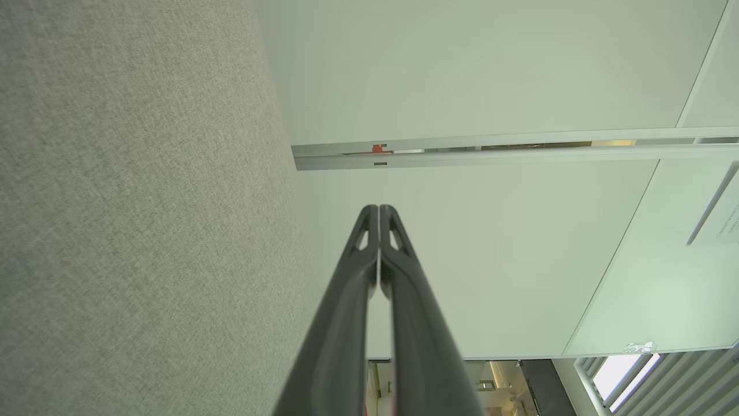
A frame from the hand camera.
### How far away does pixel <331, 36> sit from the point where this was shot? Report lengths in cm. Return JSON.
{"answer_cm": 60.3}

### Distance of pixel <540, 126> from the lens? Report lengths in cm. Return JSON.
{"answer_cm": 69.3}

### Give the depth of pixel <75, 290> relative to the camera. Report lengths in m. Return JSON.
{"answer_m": 0.126}

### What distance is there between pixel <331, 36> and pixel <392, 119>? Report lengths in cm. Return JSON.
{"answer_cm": 22.9}

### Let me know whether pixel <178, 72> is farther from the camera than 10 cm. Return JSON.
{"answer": true}

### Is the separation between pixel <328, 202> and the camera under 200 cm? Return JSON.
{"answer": true}

